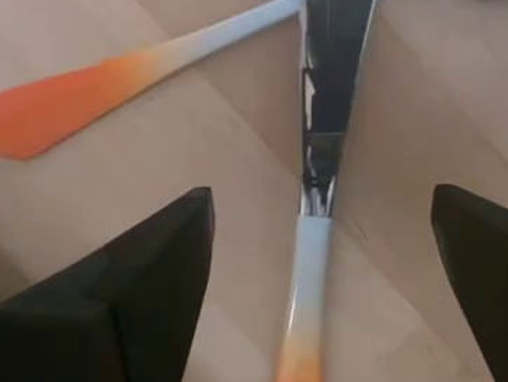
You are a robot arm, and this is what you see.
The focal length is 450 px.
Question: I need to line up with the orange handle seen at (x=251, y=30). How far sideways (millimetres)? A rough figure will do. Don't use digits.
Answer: Left eighteen millimetres.

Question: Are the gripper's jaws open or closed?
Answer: The gripper's jaws are open, with a wide gap between them.

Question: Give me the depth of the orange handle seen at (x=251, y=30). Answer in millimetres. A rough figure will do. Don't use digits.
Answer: One hundred twenty-one millimetres.

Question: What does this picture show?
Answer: A close view from above of cutlery with white-to-orange handles, one piece with a shiny metal end, lying on a light wooden surface between two black gripper fingers.

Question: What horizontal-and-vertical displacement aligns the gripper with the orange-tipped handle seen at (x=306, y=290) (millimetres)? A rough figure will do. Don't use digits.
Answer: Left three millimetres, then down thirty-four millimetres.

